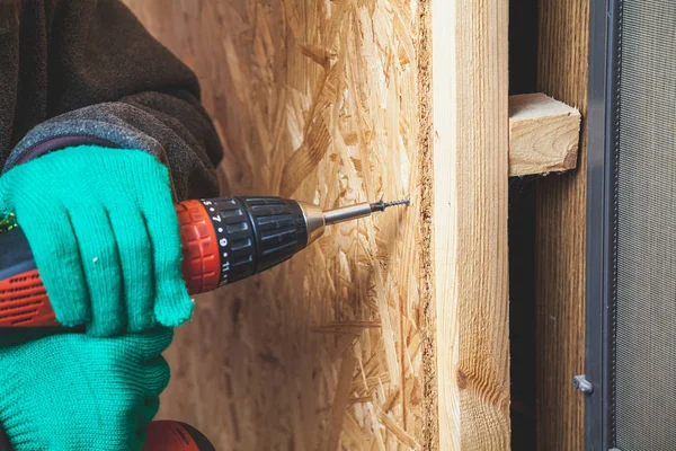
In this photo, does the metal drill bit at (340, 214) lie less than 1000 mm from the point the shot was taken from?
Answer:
yes
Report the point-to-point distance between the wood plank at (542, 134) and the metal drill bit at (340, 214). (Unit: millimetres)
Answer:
143 mm
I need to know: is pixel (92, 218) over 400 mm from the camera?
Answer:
yes
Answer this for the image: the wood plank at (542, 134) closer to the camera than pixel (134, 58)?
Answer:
yes
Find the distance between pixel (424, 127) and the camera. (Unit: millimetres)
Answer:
709 mm
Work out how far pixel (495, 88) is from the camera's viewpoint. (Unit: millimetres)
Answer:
700 mm
